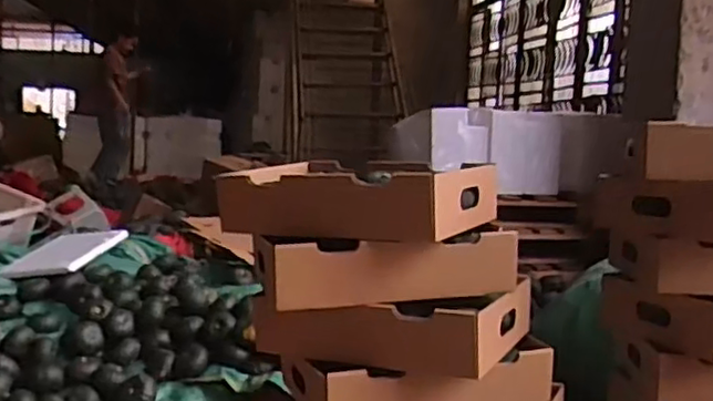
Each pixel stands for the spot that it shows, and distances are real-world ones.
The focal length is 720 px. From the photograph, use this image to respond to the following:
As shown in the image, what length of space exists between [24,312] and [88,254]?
0.34 m

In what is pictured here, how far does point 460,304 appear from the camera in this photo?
951 mm

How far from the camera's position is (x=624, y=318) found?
119.9cm

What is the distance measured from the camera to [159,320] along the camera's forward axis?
6.662 ft

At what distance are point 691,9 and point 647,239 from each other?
5.866 ft

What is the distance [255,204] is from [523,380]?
17.67 inches

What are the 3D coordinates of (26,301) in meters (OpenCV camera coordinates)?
(-1.016, 0.311, 2.204)

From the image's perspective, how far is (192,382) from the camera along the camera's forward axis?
1.89m

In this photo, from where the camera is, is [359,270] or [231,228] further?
[231,228]

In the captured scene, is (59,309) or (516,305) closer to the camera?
(516,305)

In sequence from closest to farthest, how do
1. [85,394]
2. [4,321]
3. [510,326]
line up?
1. [510,326]
2. [85,394]
3. [4,321]

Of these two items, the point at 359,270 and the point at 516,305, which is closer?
the point at 359,270

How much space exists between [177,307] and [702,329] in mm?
1500

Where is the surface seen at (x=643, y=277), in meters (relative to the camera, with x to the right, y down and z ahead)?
(0.454, 0.122, 1.133)

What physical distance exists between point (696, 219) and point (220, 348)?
131.4 cm

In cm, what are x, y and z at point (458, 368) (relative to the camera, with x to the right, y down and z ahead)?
(12.9, 21.1, 90.2)

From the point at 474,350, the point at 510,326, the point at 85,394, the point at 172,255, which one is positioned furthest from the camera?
the point at 172,255

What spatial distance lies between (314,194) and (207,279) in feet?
4.71

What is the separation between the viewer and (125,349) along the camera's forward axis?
1956 mm

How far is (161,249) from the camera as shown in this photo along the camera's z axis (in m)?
2.56

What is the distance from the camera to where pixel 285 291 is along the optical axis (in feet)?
3.02

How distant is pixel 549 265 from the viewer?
2864 millimetres

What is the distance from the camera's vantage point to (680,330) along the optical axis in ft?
3.50
